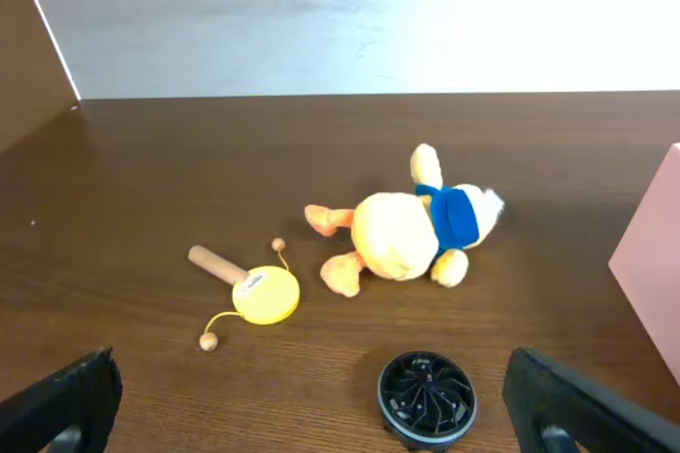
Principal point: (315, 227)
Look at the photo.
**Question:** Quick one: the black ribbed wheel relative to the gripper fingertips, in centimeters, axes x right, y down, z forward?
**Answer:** (6.1, 5.6, 12.3)

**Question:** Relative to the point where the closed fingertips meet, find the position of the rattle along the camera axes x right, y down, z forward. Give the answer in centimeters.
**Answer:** (-3.7, 1.1, 21.3)

